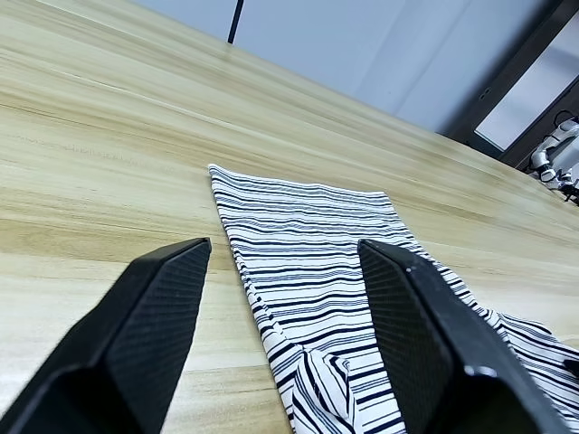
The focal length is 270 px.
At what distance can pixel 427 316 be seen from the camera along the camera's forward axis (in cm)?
5.7

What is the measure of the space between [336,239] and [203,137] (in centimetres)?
22.1

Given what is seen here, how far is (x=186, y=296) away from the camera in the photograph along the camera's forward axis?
0.272 feet

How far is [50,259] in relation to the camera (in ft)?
0.607

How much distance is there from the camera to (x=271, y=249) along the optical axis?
27.4 cm

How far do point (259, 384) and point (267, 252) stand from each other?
0.119 metres

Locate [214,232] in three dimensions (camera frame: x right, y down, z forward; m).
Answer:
(-0.075, 0.000, 0.262)

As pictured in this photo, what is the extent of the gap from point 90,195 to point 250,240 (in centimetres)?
14.0

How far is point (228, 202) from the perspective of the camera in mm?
296

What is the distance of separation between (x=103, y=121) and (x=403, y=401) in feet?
1.227

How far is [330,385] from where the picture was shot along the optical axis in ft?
0.651

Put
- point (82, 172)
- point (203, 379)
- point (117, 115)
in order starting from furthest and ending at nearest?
point (117, 115) > point (82, 172) > point (203, 379)

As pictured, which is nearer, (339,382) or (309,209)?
(339,382)

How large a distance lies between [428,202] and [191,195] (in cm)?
45.8

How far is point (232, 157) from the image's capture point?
0.362 metres

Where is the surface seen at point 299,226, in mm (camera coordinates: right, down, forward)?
(8, -7, 317)

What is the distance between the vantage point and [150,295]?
0.204ft

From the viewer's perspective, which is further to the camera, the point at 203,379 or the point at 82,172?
the point at 82,172

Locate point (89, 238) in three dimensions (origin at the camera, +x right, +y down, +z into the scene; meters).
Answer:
(-0.153, 0.004, 0.207)

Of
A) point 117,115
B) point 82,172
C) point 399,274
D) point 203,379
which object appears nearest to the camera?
point 399,274

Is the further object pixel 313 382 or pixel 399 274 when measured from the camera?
pixel 313 382

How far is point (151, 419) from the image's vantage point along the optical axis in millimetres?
63

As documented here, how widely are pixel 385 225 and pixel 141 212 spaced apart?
0.318 m
